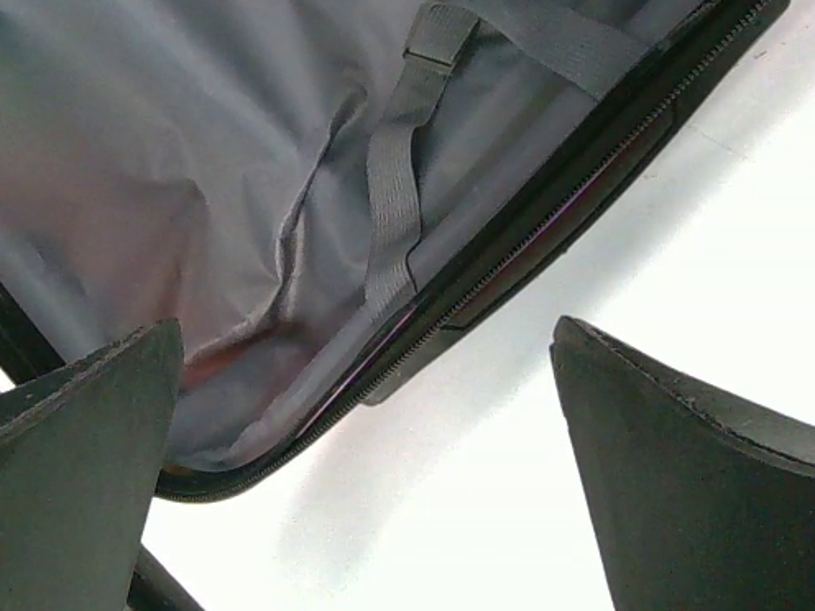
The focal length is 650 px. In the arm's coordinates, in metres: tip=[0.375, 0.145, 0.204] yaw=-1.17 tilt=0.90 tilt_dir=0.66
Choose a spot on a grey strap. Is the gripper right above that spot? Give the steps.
Grey strap: at (590, 55)
Going straight down, the gripper lands at: (433, 300)
Gap right in the picture ≈ 0.050 m
Gap up in the picture ≈ 0.083 m
Picture right, in the arm's axes = (cos(yaw), sin(yaw)) = (cos(-1.17), sin(-1.17)) = (0.390, -0.921)
Picture up, in the arm's axes = (-sin(yaw), cos(yaw)) = (0.921, 0.390)
Move = gap right × picture right + gap up × picture up = 0.050 × (0.390, -0.921) + 0.083 × (0.921, 0.390) = (0.096, -0.014) m
Goal = tip + move = (0.375, 0.145) + (0.096, -0.014) = (0.471, 0.131) m
Distance to move = √(0.096² + (-0.014)²) = 0.097 m
Lined up (within 0.02 m)? 0.097 ≥ 0.02, so no
